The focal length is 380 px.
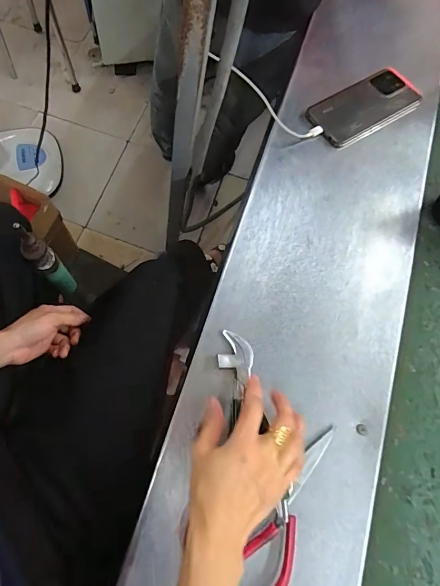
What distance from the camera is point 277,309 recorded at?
514 millimetres

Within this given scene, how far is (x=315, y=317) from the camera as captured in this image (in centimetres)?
51.7

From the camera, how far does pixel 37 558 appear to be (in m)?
0.384

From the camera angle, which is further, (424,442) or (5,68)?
(5,68)

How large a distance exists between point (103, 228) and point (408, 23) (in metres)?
1.032

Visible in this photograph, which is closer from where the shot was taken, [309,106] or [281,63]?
[309,106]

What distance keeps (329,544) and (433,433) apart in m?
0.185

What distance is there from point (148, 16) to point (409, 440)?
4.880 ft

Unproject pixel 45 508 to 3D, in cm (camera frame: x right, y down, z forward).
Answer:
(-19.0, 22.7, 41.1)

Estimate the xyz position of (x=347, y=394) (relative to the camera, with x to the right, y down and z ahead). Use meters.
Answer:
(0.143, 0.113, 0.495)

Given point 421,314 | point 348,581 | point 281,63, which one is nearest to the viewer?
point 348,581

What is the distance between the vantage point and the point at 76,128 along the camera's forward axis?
1402mm

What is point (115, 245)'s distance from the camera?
4.253 ft

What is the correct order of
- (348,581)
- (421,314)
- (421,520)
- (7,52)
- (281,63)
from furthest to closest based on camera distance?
(7,52) > (281,63) > (421,314) > (421,520) > (348,581)

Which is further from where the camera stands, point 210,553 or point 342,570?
point 342,570

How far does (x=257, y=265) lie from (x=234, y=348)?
0.118 m

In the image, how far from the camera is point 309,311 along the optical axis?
1.701ft

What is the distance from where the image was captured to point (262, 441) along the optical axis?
0.388 m

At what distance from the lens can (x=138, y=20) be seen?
129.0cm

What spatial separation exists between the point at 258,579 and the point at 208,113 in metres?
0.543

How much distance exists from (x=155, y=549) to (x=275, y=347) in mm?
257

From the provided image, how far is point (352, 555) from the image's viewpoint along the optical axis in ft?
1.502

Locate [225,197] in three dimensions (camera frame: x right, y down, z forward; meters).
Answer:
(0.011, -0.377, 1.440)
